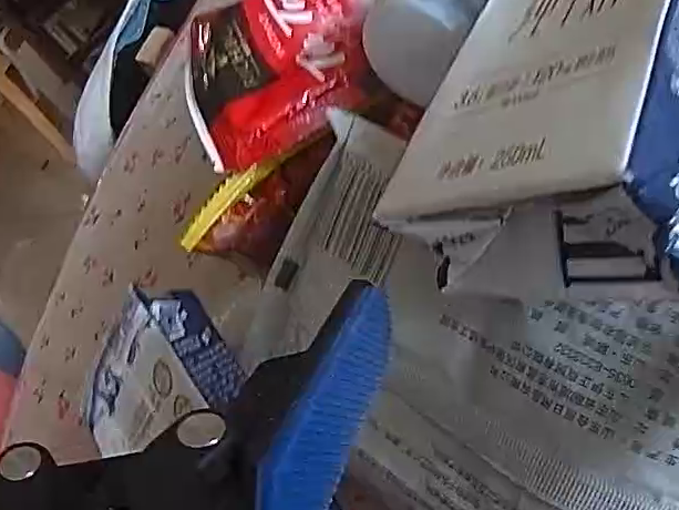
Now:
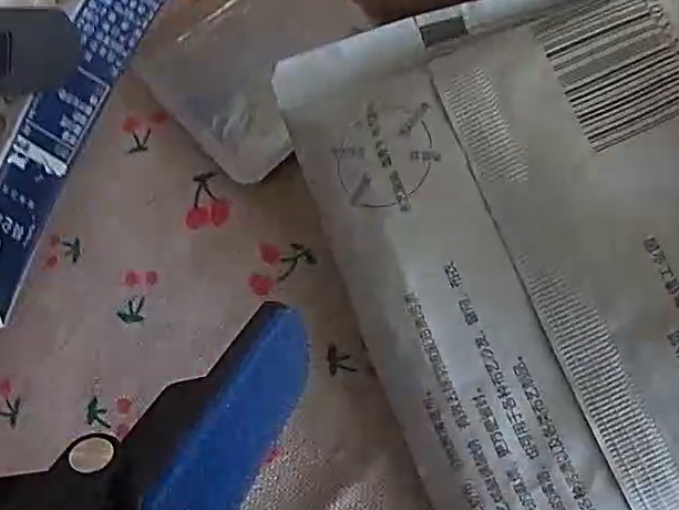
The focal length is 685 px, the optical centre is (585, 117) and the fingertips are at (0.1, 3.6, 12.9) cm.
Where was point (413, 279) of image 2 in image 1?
[358, 441]
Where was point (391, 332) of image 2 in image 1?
[368, 479]
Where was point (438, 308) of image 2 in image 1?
[378, 448]
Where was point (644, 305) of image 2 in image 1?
[465, 362]
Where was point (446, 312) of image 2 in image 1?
[382, 446]
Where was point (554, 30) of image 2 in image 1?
[320, 227]
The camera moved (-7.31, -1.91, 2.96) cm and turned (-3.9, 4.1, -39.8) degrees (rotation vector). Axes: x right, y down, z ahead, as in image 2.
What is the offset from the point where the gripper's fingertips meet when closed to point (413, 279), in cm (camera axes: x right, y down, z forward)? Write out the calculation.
Same point in image 1: (358, 441)
Lens distortion: too large to triangulate
Depth ≈ 11.9 cm
Right of the camera = (x - centre x) · depth / focal length = (413 - 585) · 11.9 / 685 = -3.0 cm
Down from the camera = (y - centre y) · depth / focal length = (279 - 117) · 11.9 / 685 = 2.8 cm
Offset = (right, down, depth) - fingertips = (-3.0, 2.8, 11.9) - (0.1, 3.6, 12.9) = (-3.1, -0.8, -1.0) cm
Would closing now pinch that exact spot? maybe
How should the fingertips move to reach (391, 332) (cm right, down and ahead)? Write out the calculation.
Same point in image 1: (368, 479)
Lens distortion: too large to triangulate
Depth ≈ 11.7 cm
Right of the camera ≈ -3.5 cm
Down from the camera ≈ 3.9 cm
Offset = (right, down, depth) - fingertips = (-3.5, 3.9, 11.7) - (0.1, 3.6, 12.9) = (-3.6, 0.3, -1.2) cm
Would closing now pinch that exact spot? maybe
